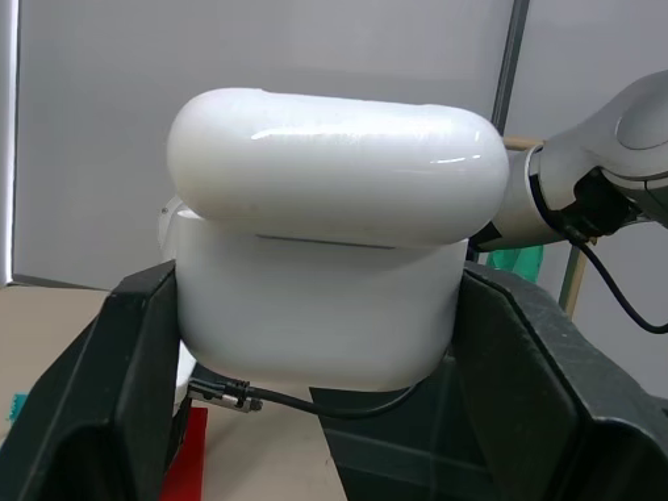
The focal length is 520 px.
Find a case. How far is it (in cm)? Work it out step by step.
Pixel: (328, 251)
Endpoints: (317, 387), (343, 99)
Size in the image = √((343 − 317)² + (387 − 99)²) = 289 px
Actual size ≈ 4.9 cm
Depth = focal length × actual size / size in the image = 520 × 4.9 / 289 = 8.8 cm
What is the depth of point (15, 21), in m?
1.124
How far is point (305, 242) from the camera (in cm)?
8.5
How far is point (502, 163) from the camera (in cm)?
7.6
